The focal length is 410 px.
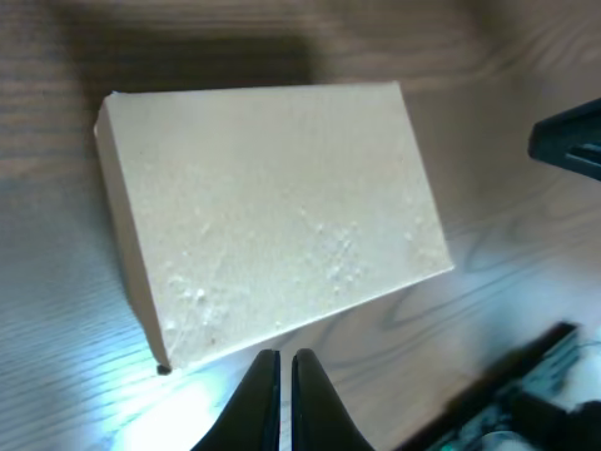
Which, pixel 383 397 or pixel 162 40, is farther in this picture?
pixel 383 397

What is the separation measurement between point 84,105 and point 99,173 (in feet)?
0.154

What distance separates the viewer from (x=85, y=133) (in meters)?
0.275

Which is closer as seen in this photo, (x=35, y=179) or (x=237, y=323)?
(x=237, y=323)

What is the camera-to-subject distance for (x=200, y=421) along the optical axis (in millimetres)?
338

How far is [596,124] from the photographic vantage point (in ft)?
0.616

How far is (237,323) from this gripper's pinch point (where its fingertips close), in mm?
141

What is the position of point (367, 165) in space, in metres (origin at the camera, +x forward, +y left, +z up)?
(0.277, -0.045, 0.040)

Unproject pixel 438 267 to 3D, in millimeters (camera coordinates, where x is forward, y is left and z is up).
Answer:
(320, -107, -33)

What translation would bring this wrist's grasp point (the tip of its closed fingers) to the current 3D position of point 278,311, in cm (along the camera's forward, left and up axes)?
(15.0, 0.9, -1.8)

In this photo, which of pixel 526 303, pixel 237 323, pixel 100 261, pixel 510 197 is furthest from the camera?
pixel 526 303

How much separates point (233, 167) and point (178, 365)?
0.364ft

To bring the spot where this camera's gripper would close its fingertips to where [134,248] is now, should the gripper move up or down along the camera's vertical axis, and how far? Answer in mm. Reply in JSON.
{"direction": "up", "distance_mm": 21}

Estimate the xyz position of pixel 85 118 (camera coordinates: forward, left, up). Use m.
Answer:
(0.274, 0.149, 0.074)

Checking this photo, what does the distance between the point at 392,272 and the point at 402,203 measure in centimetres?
5.0

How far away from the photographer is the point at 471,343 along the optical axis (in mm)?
527

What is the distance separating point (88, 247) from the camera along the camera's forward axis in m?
0.282

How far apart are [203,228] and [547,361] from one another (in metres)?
0.583

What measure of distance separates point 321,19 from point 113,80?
7.63 inches

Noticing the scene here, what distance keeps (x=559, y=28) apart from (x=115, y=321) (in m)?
0.663

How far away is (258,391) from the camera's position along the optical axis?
0.071m

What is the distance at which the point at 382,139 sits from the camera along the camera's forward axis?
283mm

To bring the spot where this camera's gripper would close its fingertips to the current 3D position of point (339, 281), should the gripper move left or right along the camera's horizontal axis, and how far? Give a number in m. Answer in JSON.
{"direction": "right", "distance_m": 0.030}

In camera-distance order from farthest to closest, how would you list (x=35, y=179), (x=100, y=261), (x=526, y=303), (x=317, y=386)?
(x=526, y=303) → (x=100, y=261) → (x=35, y=179) → (x=317, y=386)

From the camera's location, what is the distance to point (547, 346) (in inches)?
24.69

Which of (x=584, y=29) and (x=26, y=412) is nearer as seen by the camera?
(x=26, y=412)

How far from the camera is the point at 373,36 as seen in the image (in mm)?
402
